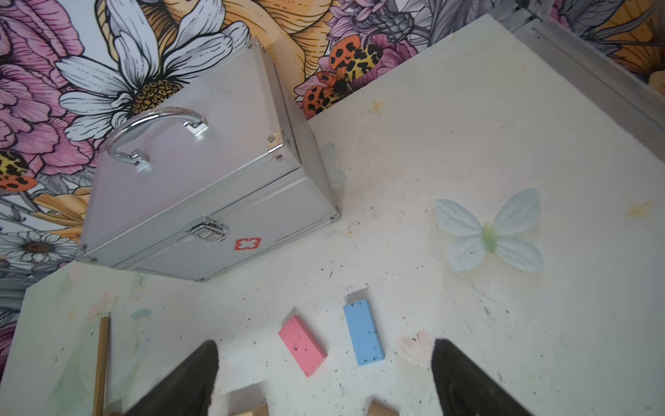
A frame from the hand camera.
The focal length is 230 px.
Could a parallel gripper set to 2 inches close around the pink block at (308, 353)? Reply YES or NO. Answer: YES
Of the pink block at (308, 353) and the silver case at (239, 181), which has the smaller depth? Answer: silver case
Estimate the true distance between the pink block at (308, 353) and the silver case at (239, 181). Answer in inches. Round it. Digits only. Answer: 8
